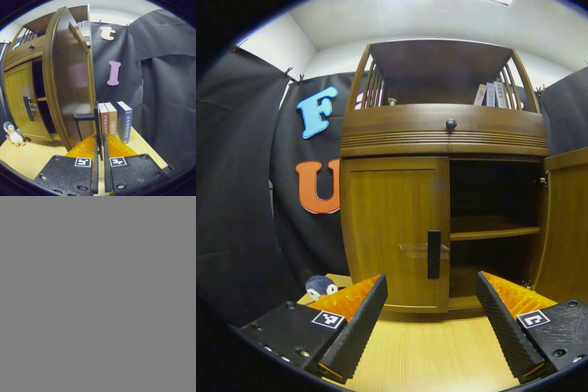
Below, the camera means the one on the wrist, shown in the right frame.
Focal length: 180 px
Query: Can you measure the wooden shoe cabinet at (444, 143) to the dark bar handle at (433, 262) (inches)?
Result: approximately 13 in
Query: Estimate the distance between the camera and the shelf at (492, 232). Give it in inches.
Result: approximately 16 in
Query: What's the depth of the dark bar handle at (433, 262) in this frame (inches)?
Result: approximately 17 in
